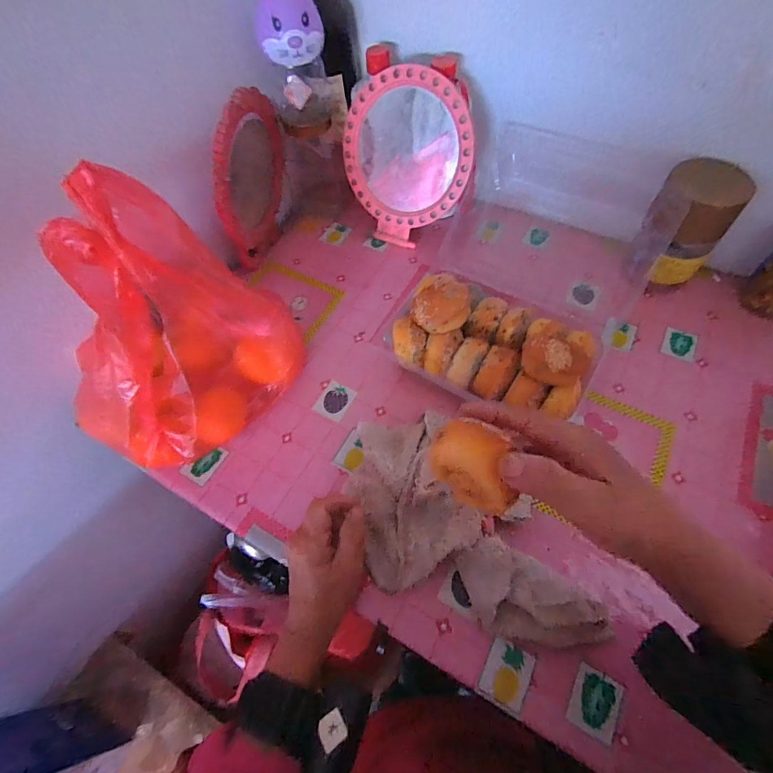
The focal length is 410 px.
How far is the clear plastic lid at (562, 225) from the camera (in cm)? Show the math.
Edges: (483, 176), (664, 251)
Real size ≈ 24.6 cm
Apparent size = √((664 − 483)² + (251 − 176)²) = 196 px
Depth = focal length × real size / apparent size = 410 × 24.6 / 196 = 51.5 cm
